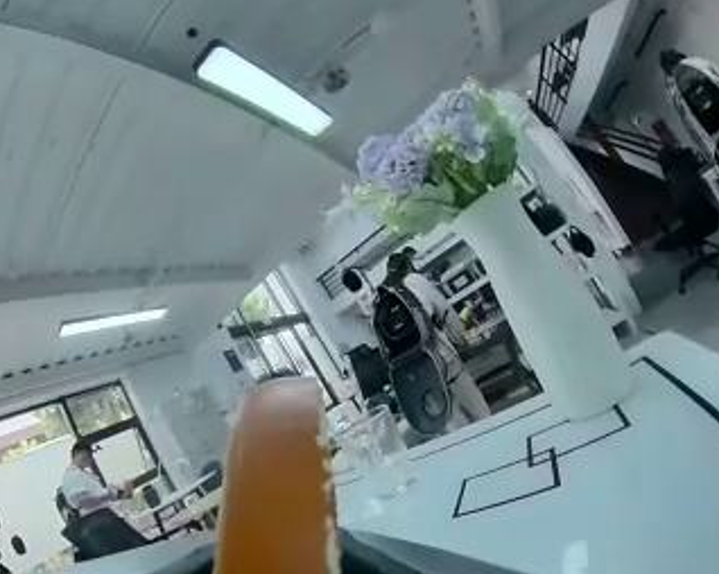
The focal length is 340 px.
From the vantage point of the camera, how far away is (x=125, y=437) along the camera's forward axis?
145.74 inches

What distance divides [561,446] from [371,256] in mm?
3379

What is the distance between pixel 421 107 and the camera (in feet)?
12.376

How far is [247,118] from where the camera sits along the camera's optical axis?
7.383 feet

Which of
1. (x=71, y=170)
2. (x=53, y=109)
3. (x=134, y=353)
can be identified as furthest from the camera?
(x=134, y=353)

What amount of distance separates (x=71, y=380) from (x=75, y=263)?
7.419 feet

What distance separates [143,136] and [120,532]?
8.178 ft

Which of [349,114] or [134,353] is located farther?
[134,353]

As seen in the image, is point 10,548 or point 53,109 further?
point 10,548

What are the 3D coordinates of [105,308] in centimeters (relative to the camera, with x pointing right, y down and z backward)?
(-277.3, 12.6, -311.8)

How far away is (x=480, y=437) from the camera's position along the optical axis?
410 mm

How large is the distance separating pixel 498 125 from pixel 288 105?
6.930 ft

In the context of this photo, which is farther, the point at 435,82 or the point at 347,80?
the point at 435,82

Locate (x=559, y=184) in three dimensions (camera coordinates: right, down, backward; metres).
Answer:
(1.797, -0.961, -3.010)

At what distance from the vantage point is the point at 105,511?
1315 mm

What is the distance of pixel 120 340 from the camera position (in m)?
3.911

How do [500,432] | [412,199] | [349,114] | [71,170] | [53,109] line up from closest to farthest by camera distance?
[412,199] → [500,432] → [53,109] → [71,170] → [349,114]

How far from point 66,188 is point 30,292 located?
3.318 feet

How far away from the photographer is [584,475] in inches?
8.81

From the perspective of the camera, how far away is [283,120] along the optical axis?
2550mm

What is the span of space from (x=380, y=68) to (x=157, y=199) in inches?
86.20

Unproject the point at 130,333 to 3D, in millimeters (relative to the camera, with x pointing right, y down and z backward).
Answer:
(-3110, 529, -3960)

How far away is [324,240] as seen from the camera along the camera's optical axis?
6718 mm
